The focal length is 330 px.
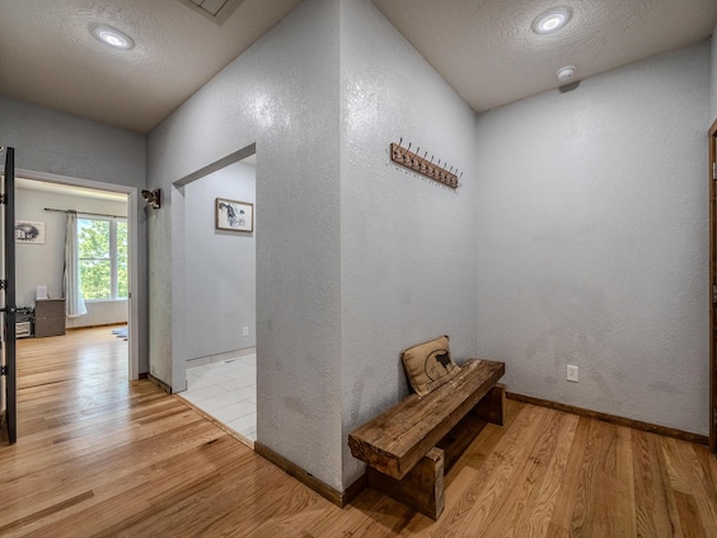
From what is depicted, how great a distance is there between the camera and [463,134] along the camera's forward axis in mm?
2838

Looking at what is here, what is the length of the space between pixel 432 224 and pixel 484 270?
3.11ft

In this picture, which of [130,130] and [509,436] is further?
[130,130]

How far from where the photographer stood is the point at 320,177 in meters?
1.76

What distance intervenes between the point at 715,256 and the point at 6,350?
4.65 metres

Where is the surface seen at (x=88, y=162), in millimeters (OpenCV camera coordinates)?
(-2641, -1048, 3303)

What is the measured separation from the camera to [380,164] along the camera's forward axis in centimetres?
191

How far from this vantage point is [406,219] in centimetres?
212

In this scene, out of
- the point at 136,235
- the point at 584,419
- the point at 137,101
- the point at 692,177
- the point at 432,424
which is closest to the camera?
the point at 432,424

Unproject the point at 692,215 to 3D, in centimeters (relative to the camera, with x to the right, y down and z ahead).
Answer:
(222, -36, 209)

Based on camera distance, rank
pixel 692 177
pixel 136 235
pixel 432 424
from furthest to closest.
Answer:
1. pixel 136 235
2. pixel 692 177
3. pixel 432 424

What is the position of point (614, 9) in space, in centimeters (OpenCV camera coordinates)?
(148, -149, 182)

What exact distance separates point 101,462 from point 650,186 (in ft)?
13.4

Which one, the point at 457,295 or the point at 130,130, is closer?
the point at 457,295

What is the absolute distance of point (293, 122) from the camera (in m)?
1.94

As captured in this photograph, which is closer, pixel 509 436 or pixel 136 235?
pixel 509 436

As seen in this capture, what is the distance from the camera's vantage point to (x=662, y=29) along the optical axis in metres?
1.97

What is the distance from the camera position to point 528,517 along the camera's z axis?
5.04ft

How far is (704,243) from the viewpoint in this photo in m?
2.06

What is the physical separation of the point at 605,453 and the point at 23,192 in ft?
29.9

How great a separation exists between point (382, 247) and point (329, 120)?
0.74 metres

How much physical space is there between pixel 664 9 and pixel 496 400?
8.68ft

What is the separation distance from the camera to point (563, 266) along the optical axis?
2.59 meters
